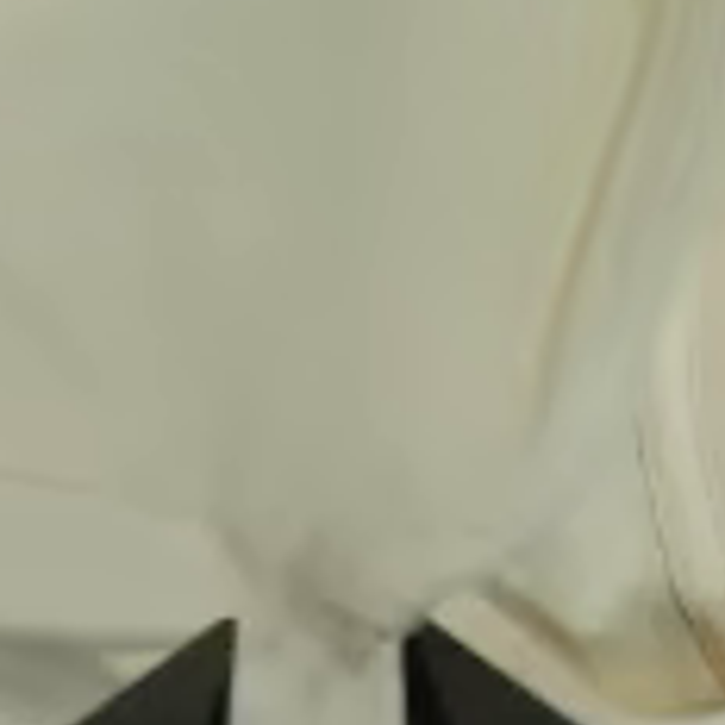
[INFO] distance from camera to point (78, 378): 27.4 centimetres
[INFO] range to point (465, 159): 25.1 centimetres
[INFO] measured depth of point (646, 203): 24.6 centimetres
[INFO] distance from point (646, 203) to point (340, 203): 5.3 centimetres
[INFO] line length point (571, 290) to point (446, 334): 2.4 centimetres
